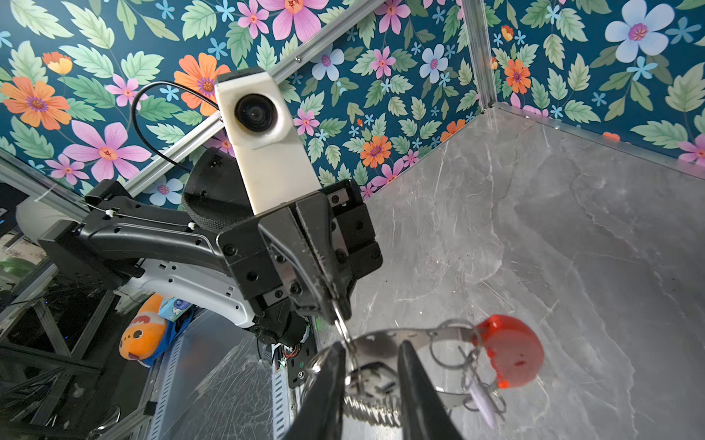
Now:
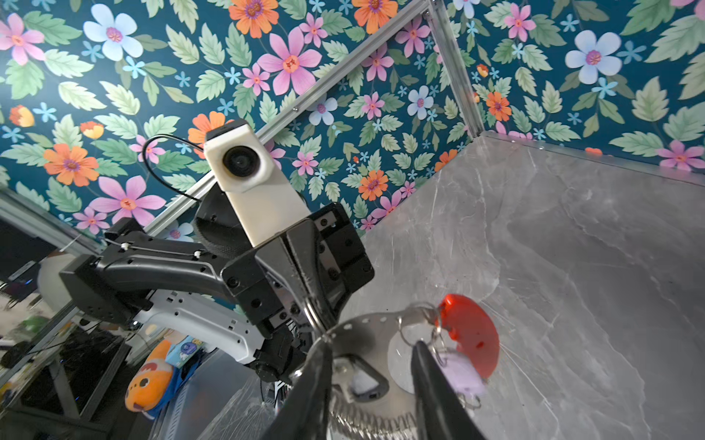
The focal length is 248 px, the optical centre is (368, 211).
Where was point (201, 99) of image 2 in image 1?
[188, 37]
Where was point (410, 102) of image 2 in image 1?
[423, 62]
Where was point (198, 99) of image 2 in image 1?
[185, 36]
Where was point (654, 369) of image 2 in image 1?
[645, 358]
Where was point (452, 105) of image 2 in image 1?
[467, 70]
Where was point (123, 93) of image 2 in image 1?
[93, 20]
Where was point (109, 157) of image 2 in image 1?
[82, 98]
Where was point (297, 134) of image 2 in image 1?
[298, 88]
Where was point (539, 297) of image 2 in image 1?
[541, 282]
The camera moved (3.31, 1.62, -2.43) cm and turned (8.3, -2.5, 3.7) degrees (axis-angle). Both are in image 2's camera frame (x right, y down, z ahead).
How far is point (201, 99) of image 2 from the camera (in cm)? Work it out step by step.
Match in image 1: (188, 37)
Lens distortion: small, but non-square pixels can throw off triangulation
Depth ≈ 57.3 cm
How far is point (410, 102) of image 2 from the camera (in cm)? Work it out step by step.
Match in image 1: (423, 62)
Lens distortion: small, but non-square pixels can throw off triangulation
Depth ≈ 73.9 cm
